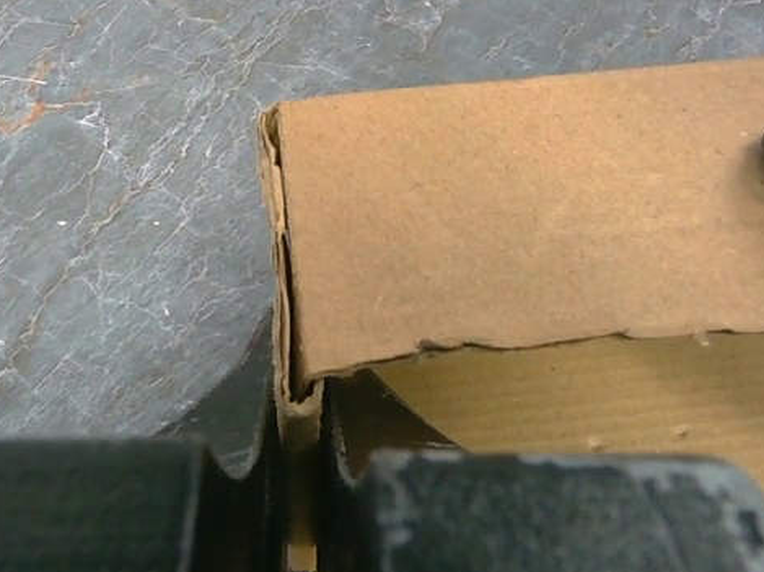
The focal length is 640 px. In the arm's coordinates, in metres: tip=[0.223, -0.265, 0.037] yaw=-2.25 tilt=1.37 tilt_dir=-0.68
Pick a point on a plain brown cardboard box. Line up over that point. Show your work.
Plain brown cardboard box: pixel (570, 261)
Going straight down, the gripper lands at: (304, 329)
Gap right in the picture ~ 0.038 m
Gap up in the picture ~ -0.015 m (measured parallel to the ground, though from here the point appears above the landing spot)
Picture right, in the arm's axes = (cos(yaw), sin(yaw)) = (cos(-2.25), sin(-2.25)) = (-0.628, -0.778)
Picture up, in the arm's axes = (-sin(yaw), cos(yaw)) = (0.778, -0.628)
Move = gap right * picture right + gap up * picture up = 0.038 * (-0.628, -0.778) + (-0.015) * (0.778, -0.628) = (-0.036, -0.020) m
Goal = tip + move = (0.223, -0.265) + (-0.036, -0.020) = (0.187, -0.285) m
Length of the move = sqrt((-0.036)**2 + (-0.020)**2) = 0.041 m
Lined up before moving (within 0.02 m)? 0.041 >= 0.02, so no
